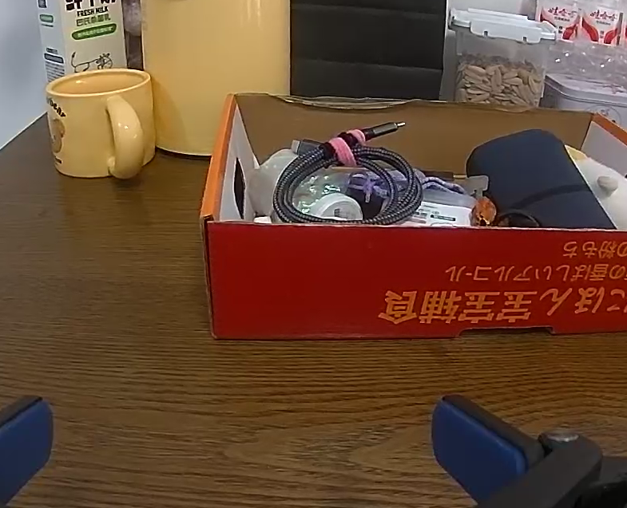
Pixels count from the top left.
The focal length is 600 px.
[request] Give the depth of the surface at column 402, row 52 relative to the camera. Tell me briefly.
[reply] Around 62.1 cm.
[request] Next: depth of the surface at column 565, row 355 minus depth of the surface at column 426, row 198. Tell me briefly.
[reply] -5.4 cm, approximately.
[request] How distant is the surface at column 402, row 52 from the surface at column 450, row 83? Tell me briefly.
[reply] I'd say 8.3 cm.
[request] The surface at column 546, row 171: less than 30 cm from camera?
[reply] No.
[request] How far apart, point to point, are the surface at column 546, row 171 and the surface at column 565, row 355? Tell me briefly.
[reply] The distance is about 12.0 cm.
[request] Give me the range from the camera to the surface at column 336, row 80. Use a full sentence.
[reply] The camera is 63.9 cm from the surface at column 336, row 80.
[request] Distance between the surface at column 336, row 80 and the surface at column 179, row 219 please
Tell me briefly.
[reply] The distance is about 29.8 cm.
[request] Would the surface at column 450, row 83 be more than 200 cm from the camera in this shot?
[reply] No.
